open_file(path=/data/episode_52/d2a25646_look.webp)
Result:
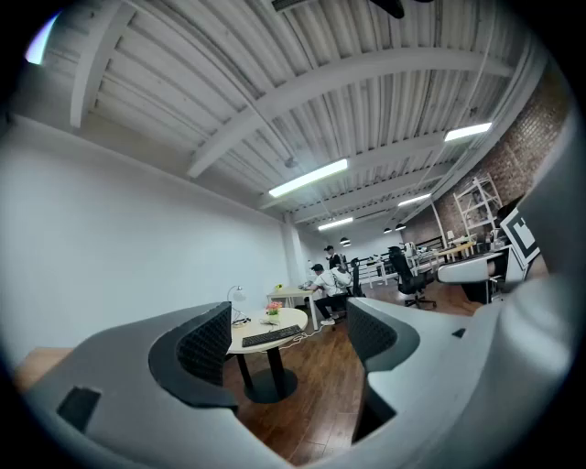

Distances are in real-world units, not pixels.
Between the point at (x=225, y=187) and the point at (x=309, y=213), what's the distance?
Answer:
2.69 m.
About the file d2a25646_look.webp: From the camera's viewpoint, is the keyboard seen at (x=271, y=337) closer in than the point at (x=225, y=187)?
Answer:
Yep.
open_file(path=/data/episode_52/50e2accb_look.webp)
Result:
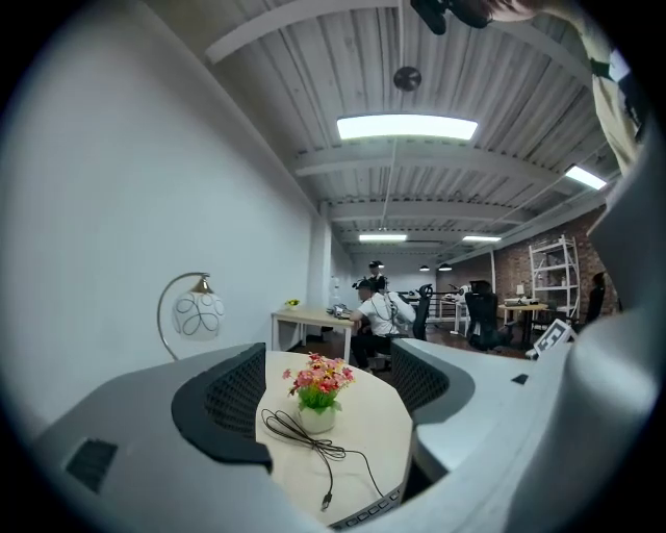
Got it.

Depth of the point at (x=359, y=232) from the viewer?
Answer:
5.18 m.
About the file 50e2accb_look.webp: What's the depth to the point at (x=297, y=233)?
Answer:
2.53 m.
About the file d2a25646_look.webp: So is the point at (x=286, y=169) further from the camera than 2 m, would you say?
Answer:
Yep.
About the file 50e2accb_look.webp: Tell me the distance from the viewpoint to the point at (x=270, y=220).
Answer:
1.78 m.
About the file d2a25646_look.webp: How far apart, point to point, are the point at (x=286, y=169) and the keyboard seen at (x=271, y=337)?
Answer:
2.51 m.
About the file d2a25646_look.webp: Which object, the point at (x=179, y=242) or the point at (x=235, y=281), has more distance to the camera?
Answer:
The point at (x=235, y=281).
